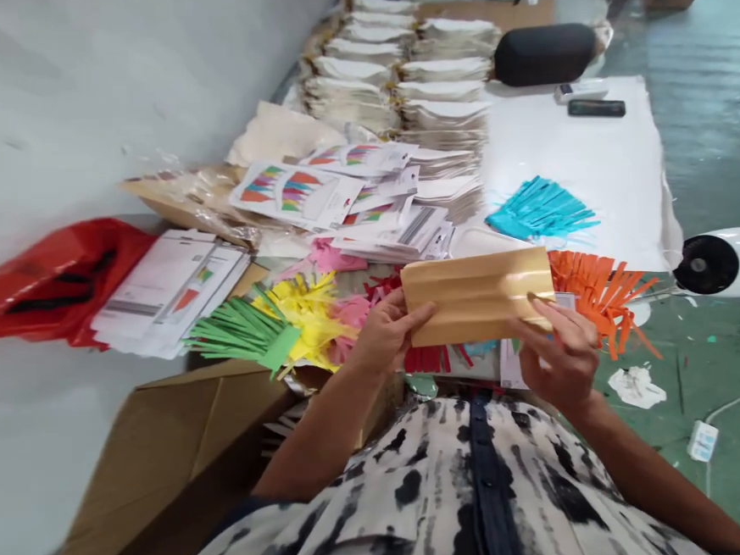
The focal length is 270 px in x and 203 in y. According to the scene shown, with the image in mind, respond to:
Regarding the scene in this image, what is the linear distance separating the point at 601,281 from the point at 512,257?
42.7 cm

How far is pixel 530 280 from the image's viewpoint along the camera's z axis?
26.5 centimetres

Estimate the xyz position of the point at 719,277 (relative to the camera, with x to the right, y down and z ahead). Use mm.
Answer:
(909, -3, 498)

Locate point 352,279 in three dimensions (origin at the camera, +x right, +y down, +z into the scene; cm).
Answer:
(-3.9, 0.6, 70.0)

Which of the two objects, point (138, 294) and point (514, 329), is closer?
point (514, 329)

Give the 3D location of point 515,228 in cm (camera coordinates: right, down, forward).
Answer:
(34.8, -16.0, 58.8)

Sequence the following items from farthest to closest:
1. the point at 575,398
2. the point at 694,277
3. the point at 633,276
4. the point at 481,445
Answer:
the point at 694,277, the point at 633,276, the point at 481,445, the point at 575,398

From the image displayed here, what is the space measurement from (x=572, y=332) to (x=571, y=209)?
55.6 centimetres

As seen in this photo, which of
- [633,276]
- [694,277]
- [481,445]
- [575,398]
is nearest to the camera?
[575,398]

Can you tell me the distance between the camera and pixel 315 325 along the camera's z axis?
0.617 meters

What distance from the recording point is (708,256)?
1.720 ft

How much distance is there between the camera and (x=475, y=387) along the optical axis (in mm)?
521

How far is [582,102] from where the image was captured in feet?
2.242

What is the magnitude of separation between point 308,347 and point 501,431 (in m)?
0.429

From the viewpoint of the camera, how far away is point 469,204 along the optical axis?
63.4 cm

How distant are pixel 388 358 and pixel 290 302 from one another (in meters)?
0.437

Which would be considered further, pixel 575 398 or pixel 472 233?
pixel 472 233

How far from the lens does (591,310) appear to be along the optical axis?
481 mm

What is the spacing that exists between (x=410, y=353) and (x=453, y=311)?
0.321 meters

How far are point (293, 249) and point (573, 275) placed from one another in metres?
0.699

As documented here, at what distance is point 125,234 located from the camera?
31.64 inches

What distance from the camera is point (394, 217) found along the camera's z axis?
0.543 meters

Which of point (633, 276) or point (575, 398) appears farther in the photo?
point (633, 276)
